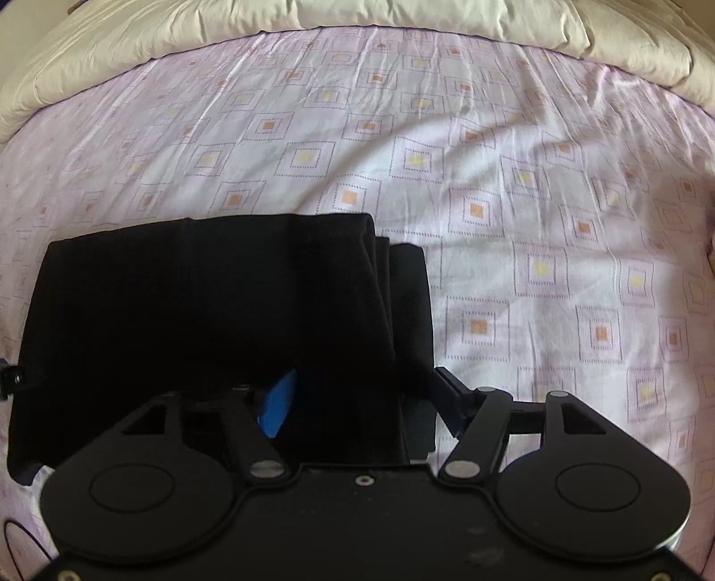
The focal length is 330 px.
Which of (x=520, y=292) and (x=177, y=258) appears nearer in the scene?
(x=177, y=258)

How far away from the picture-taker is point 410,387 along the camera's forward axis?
5.85 inches

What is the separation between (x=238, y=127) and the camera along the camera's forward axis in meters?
0.260

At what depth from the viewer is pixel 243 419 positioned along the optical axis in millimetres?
75

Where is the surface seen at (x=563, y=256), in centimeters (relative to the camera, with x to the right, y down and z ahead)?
(13.7, -2.7, 20.3)

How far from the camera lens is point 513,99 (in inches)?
10.71

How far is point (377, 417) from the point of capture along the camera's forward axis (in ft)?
0.459

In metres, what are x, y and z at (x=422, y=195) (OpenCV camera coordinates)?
(0.039, -0.070, 0.224)

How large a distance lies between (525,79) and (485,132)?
13.4 cm

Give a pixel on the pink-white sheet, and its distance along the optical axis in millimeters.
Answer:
(514,224), 214 millimeters

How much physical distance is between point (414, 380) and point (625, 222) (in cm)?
22.8

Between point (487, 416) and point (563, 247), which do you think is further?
point (563, 247)

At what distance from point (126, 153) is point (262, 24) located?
24.1cm

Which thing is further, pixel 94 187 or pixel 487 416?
pixel 94 187

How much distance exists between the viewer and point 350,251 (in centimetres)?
15.2

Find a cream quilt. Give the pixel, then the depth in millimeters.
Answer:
(358, 17), 312 millimeters

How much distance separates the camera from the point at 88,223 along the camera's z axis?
0.227m

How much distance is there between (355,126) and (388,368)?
0.207 metres

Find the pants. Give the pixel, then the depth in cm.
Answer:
(201,304), 15.2 cm

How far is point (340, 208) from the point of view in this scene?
0.220 metres
